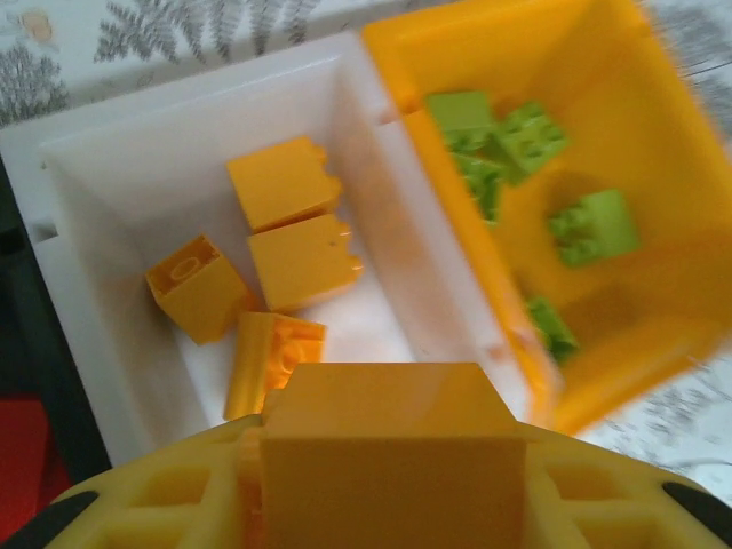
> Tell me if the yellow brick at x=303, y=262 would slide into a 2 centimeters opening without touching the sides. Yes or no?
no
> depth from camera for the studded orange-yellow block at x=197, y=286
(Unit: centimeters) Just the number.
18.0
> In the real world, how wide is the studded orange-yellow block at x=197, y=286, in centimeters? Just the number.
3.2
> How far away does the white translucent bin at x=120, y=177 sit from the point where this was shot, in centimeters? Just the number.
16.3
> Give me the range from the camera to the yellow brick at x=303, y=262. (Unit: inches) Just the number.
7.2
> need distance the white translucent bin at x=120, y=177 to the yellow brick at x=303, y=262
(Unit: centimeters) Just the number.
7.5
